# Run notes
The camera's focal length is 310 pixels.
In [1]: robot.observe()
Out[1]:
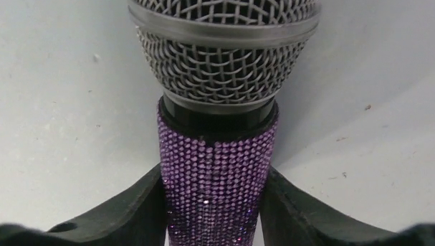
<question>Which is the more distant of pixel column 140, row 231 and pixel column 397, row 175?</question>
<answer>Pixel column 397, row 175 lies farther out.</answer>
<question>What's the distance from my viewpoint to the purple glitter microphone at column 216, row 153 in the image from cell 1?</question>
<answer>The depth is 9.7 centimeters.</answer>
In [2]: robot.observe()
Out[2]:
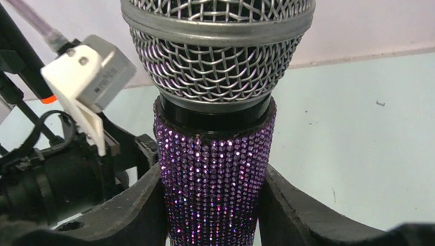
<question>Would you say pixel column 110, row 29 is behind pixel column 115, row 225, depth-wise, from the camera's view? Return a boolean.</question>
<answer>True</answer>
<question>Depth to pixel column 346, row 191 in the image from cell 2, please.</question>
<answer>That's 45.6 centimeters.</answer>
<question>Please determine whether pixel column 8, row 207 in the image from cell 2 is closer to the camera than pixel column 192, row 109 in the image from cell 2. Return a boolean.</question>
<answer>False</answer>
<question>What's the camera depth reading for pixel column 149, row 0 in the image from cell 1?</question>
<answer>Maybe 7.5 centimeters.</answer>
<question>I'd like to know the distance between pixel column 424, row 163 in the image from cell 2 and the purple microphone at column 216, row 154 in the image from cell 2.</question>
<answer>It's about 48.2 centimeters.</answer>
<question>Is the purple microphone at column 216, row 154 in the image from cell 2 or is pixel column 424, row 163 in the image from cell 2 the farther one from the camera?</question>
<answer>Probably pixel column 424, row 163 in the image from cell 2.</answer>
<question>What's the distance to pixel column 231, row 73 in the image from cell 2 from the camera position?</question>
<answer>Roughly 7.2 centimeters from the viewpoint.</answer>
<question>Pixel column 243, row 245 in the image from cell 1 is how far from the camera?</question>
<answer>It's about 12.9 centimeters away.</answer>
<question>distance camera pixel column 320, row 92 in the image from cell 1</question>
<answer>Around 12.8 centimeters.</answer>
